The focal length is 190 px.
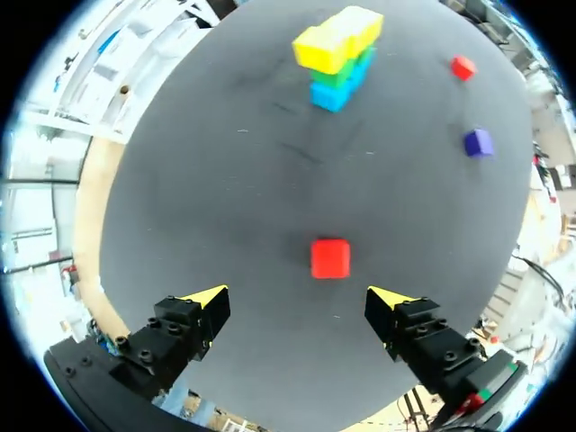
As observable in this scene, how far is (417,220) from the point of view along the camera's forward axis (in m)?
0.172

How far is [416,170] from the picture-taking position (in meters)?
0.170

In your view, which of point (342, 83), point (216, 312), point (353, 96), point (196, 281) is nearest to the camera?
point (216, 312)

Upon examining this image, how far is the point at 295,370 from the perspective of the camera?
0.662 feet

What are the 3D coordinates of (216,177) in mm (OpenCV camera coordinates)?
(-93, -49, 202)

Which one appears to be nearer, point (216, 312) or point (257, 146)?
point (216, 312)

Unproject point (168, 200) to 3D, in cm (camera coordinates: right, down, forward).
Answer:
(-17.3, -2.7, 21.4)

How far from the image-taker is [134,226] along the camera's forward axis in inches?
9.04

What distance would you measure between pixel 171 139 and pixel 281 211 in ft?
0.641

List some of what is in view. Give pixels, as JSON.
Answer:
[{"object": "purple cube", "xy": [477, 143]}]

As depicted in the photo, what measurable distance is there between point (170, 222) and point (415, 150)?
0.314m

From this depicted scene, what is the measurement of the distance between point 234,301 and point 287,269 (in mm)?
81

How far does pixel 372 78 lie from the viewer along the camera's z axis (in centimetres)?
16.9

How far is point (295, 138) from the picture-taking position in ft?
0.614

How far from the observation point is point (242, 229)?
0.200 m

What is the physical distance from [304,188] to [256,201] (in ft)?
0.173

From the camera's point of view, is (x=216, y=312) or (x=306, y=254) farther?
(x=306, y=254)

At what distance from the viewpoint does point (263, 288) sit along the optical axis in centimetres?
20.0
